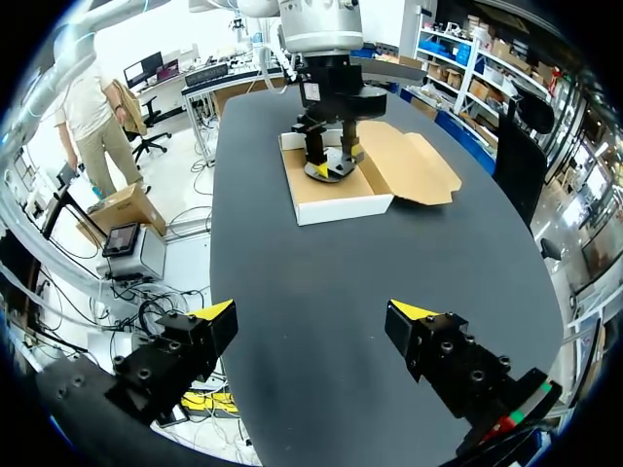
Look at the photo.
Query: How much distance lies between point (254,264) and point (154,279), point to point?
[1] 101.1 centimeters
[2] 168.4 centimeters
Result: 1
Query: What's the as-the-crow-flies distance from point (355,240) to point (401,194)?
[1] 14.4 centimeters
[2] 10.2 centimeters
Result: 2
Query: What depth does the camera see point (401,194) at?
[1] 28.5 centimeters
[2] 14.4 centimeters
[3] 56.5 centimeters
[4] 7.2 centimeters
Result: 1
Query: Estimate the distance from the camera to point (154,279).
[1] 144.2 centimeters
[2] 84.6 centimeters
Result: 2
Query: depth from camera for point (254,264)
[1] 25.3 centimeters
[2] 7.9 centimeters
[3] 11.6 centimeters
[4] 17.2 centimeters
Result: 1
Query: Compare the depth of point (162,289) and point (355,240). Which is farther?
[1] point (162,289)
[2] point (355,240)
Result: 1
Query: I need to know: is point (348,317) over 11 centimeters from the camera?
[1] No
[2] Yes
Result: 2
Query: the depth at point (280,72)?
[1] 67.8 centimeters
[2] 107.7 centimeters
Result: 2
